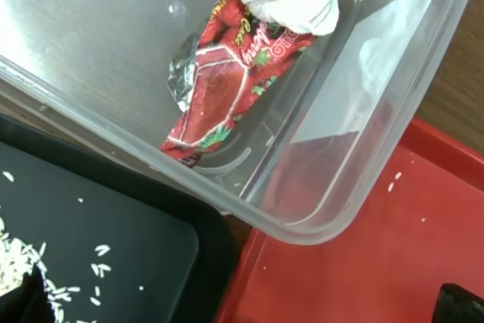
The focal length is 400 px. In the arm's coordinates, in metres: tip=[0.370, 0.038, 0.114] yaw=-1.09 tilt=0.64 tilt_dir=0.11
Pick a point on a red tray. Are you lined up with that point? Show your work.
Red tray: pixel (331, 300)
Going straight down, the gripper lands at: (181, 256)
Gap right in the picture ≈ 0.089 m
Gap up in the picture ≈ -0.026 m
Picture right, in the arm's axes = (cos(yaw), sin(yaw)) = (cos(-1.09), sin(-1.09)) = (0.462, -0.887)
Picture up, in the arm's axes = (-sin(yaw), cos(yaw)) = (0.887, 0.462)
Move = gap right × picture right + gap up × picture up = 0.089 × (0.462, -0.887) + (-0.026) × (0.887, 0.462) = (0.018, -0.091) m
New position = tip + move = (0.370, 0.038) + (0.018, -0.091) = (0.388, -0.053) m
Distance to move = √(0.018² + (-0.091)²) = 0.093 m
Lined up (within 0.02 m)? 0.093 ≥ 0.02, so no
